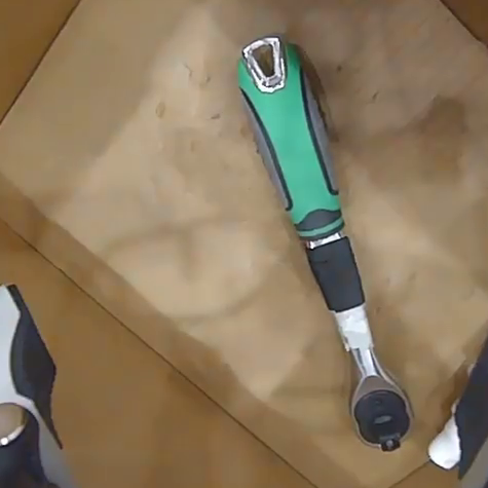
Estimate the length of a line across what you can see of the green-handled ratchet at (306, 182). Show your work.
Real size ≈ 20.4 cm
Opposite edges: (258, 38), (395, 448)
Size in the image = √((395 − 258)² + (448 − 38)²) = 432 px
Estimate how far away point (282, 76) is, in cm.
20.5
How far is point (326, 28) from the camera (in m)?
0.216
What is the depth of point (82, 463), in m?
0.196
